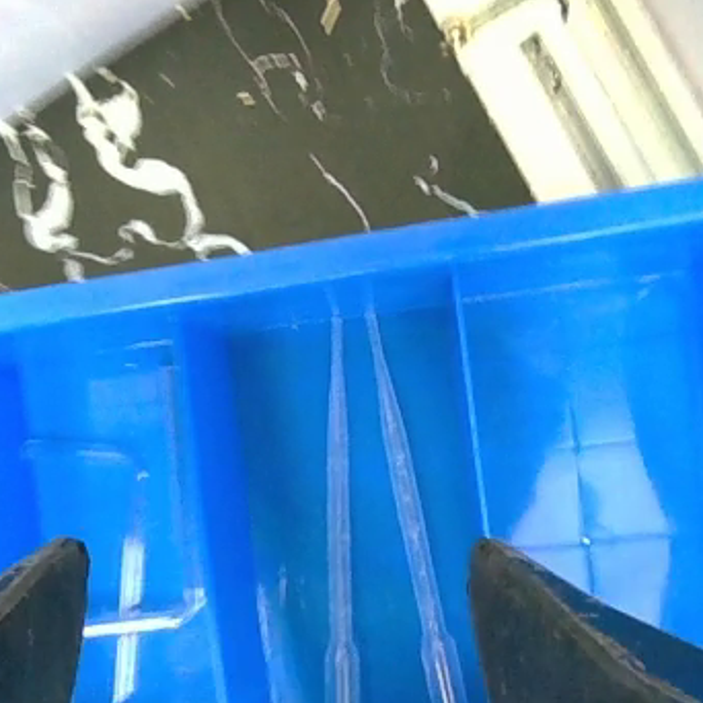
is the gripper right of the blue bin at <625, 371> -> No.
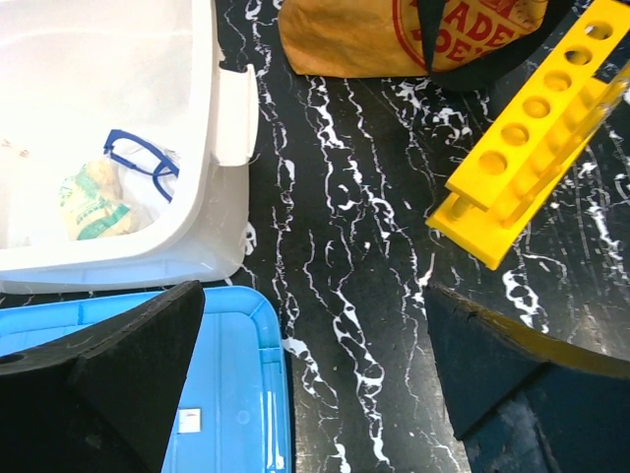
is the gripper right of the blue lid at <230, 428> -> Yes.
